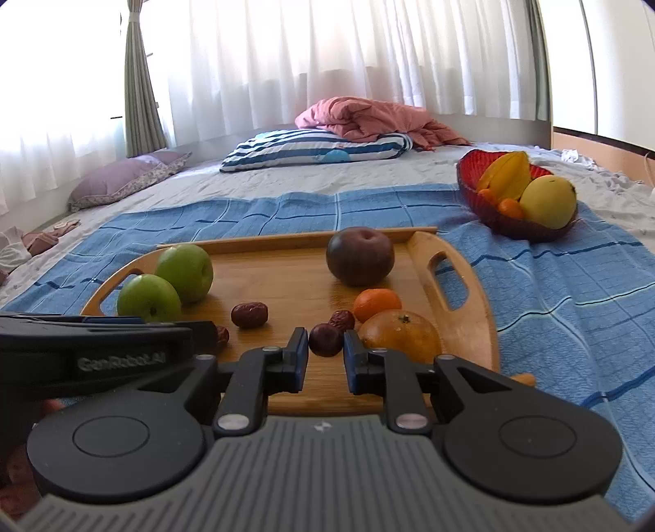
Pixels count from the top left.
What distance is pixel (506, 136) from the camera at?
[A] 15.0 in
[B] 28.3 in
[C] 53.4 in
[C] 53.4 in
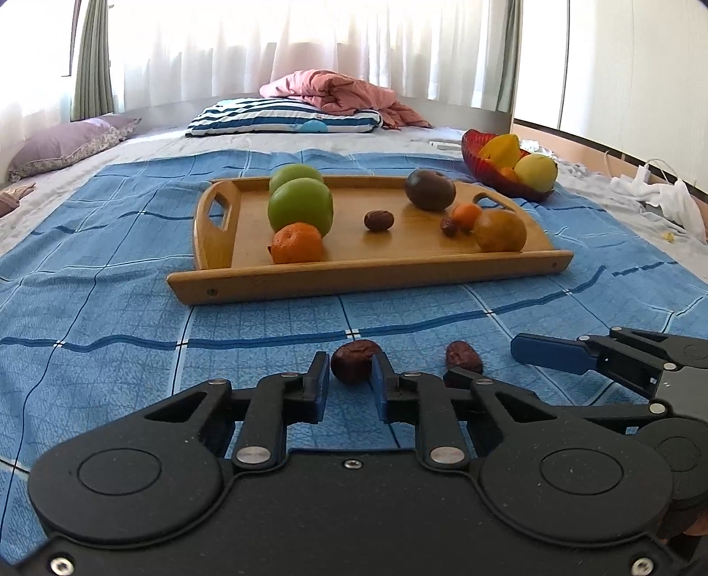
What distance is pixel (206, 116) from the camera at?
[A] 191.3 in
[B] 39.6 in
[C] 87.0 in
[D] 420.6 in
[B] 39.6 in
